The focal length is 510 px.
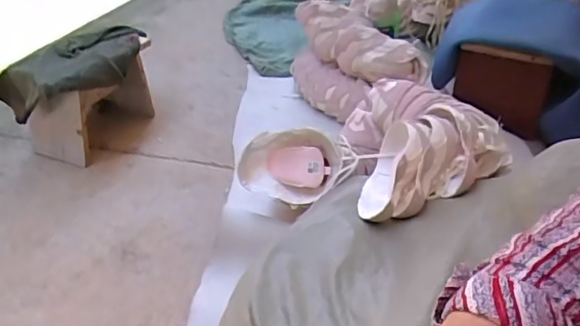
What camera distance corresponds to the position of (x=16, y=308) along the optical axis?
0.911 metres

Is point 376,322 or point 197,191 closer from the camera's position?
point 376,322

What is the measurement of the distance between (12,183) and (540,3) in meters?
1.697

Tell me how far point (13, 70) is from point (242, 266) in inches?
28.88

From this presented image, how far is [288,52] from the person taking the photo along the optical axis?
209.2 cm

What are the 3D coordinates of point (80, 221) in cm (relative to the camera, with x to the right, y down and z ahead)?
(-47.8, 13.2, 115.1)

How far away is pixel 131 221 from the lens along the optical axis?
1.129m

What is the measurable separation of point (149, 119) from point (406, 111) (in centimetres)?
84.1

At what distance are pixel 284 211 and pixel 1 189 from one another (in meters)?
0.725

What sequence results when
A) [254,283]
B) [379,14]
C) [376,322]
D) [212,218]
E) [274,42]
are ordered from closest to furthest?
[376,322], [254,283], [212,218], [379,14], [274,42]

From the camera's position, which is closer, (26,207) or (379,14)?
(26,207)

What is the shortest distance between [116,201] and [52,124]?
31.6cm

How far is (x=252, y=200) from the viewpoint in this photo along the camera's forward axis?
1076 millimetres

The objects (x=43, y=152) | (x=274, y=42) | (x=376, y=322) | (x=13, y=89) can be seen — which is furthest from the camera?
(x=274, y=42)

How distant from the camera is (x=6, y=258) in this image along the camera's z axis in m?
1.023

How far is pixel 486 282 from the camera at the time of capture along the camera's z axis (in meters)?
0.266

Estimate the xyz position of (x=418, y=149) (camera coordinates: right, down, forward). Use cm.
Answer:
(22.4, -2.3, 88.0)

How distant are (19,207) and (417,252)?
0.934 metres

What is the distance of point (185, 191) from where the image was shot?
1.225 metres

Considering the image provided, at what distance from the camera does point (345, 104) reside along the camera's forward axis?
1516 mm

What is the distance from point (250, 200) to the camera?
108.4 cm

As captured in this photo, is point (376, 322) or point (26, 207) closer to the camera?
point (376, 322)

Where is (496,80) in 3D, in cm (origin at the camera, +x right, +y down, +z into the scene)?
(60.8, -24.3, 149.3)
